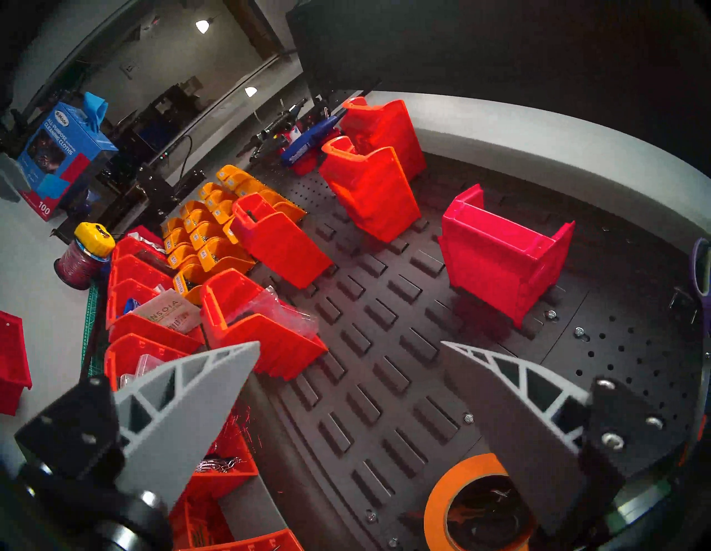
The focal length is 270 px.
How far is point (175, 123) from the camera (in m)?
3.49
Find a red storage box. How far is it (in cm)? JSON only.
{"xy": [287, 353], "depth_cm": 34.2}
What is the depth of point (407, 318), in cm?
36.6
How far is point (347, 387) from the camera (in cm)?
35.0
